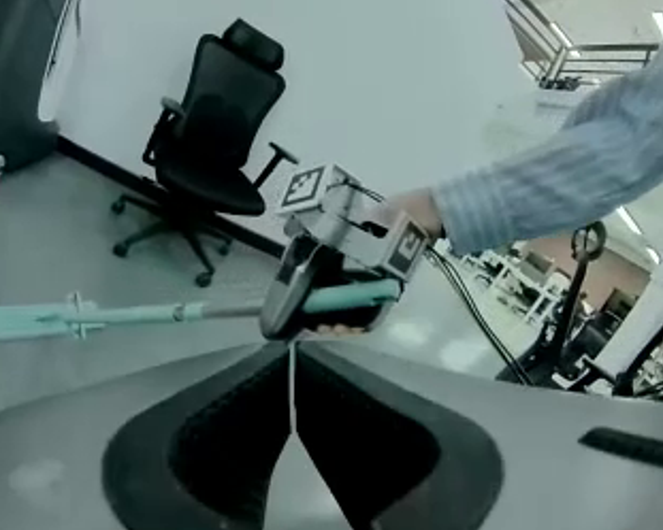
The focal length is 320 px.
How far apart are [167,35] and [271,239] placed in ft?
4.56

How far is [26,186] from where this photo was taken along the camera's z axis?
108.5 cm

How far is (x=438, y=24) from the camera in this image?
160.2cm

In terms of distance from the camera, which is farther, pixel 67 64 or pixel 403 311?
pixel 403 311

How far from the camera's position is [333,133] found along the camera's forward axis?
1.81m

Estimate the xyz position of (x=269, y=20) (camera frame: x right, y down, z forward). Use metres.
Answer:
(-0.303, -1.296, 1.364)

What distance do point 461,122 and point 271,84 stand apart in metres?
1.32

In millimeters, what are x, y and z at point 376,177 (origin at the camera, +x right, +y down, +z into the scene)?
(302, -561, 2050)

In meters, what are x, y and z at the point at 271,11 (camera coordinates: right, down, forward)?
(-0.288, -1.337, 1.341)

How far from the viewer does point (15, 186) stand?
3.393 ft

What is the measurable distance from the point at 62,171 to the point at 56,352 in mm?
1191

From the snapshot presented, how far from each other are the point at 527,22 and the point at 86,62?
4.92m

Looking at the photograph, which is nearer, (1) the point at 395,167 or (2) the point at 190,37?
(2) the point at 190,37

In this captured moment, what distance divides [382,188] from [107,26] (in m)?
1.94

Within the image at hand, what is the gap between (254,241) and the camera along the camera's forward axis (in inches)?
80.25

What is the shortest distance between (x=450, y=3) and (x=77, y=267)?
2457 mm

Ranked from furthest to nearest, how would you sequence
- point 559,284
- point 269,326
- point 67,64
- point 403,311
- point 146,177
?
point 559,284, point 403,311, point 146,177, point 67,64, point 269,326

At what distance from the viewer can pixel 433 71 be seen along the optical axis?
1761 mm

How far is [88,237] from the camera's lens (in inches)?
46.20

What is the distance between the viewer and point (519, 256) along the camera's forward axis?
21.822ft

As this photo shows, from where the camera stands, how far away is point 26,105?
93.1cm

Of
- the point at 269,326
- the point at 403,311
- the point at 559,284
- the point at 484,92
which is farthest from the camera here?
the point at 559,284

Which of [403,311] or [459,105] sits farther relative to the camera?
[403,311]
